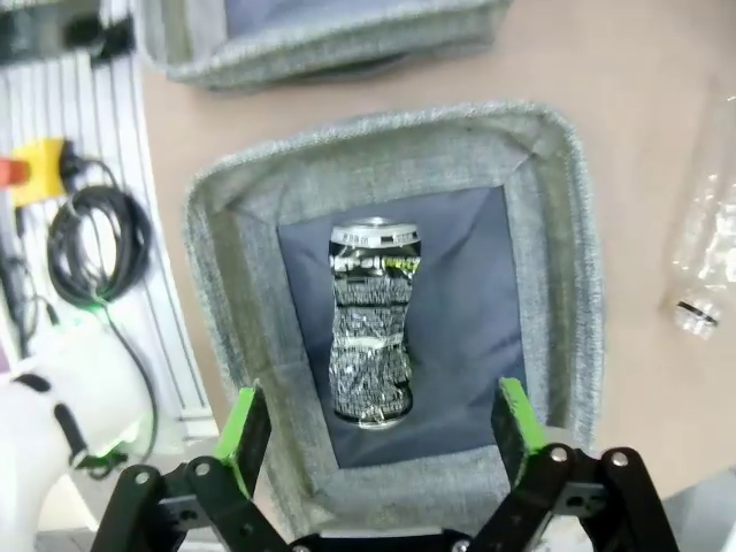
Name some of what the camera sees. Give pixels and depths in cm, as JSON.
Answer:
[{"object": "black-and-silver can", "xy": [370, 328], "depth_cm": 25.4}]

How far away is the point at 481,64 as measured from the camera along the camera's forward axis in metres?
0.261

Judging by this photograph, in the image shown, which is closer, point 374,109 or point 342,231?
point 342,231

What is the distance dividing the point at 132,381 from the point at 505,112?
482 mm

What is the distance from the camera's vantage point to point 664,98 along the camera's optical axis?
0.255 m

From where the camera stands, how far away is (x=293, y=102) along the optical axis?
0.274 m

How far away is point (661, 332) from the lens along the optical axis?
0.298 metres

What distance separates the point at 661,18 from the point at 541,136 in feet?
0.673

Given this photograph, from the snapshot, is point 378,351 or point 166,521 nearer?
point 166,521

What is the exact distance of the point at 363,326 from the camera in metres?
0.255

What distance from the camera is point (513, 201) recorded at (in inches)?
10.46

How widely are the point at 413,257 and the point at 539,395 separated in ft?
0.504

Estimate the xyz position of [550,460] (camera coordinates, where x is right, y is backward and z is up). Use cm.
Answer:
(4.8, -9.7, -4.7)

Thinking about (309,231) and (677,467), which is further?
(677,467)

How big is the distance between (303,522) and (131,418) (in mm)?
296

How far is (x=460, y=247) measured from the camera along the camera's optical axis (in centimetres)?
28.1

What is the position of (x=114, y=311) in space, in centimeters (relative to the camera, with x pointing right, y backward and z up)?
(-30.9, -44.3, -3.2)

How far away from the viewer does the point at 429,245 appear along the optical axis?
28.2 cm
